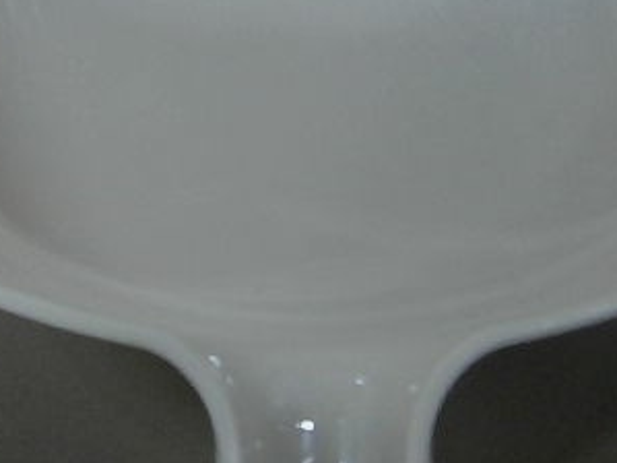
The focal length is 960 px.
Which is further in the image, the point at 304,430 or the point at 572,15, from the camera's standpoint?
the point at 572,15

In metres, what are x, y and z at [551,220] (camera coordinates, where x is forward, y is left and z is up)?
(0.213, -0.052, 0.003)

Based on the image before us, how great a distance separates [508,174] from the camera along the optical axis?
215 mm

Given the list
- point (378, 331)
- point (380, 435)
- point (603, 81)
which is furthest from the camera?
point (603, 81)

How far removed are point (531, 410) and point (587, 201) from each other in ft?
0.152

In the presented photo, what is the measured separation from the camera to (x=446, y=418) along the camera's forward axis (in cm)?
20.6

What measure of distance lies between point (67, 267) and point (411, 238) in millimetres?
75

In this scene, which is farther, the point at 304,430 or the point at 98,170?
the point at 98,170

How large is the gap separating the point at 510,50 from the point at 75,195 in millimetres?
104

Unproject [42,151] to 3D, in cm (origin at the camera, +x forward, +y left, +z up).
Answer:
(21.5, 6.1, 1.8)

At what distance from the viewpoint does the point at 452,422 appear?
20.6 centimetres

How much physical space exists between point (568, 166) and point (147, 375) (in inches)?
4.03

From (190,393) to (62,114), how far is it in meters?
0.070

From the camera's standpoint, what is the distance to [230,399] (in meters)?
0.143

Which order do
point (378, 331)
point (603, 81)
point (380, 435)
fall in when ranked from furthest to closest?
1. point (603, 81)
2. point (378, 331)
3. point (380, 435)

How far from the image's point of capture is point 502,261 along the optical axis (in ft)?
0.690

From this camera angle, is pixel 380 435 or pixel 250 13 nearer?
pixel 380 435

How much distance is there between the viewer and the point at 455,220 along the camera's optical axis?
213mm

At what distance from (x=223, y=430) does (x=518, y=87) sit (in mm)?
116

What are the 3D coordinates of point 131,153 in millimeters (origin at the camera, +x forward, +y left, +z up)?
(215, 40, 17)

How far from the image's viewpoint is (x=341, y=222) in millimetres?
213

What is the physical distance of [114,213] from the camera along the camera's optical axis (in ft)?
0.696

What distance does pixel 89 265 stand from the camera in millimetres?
209
